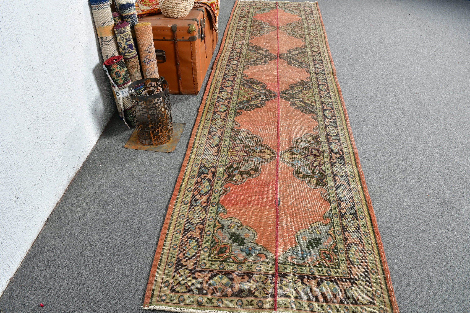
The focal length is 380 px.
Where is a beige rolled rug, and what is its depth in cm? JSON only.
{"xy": [146, 50], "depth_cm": 230.4}
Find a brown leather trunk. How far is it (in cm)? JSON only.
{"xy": [184, 49], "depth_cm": 246.7}
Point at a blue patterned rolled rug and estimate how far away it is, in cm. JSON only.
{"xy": [128, 50], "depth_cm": 220.9}
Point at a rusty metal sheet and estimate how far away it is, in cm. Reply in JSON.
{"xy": [157, 148], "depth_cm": 220.1}
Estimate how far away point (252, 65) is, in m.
2.971
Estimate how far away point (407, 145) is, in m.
2.271
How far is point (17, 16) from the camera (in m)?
1.603
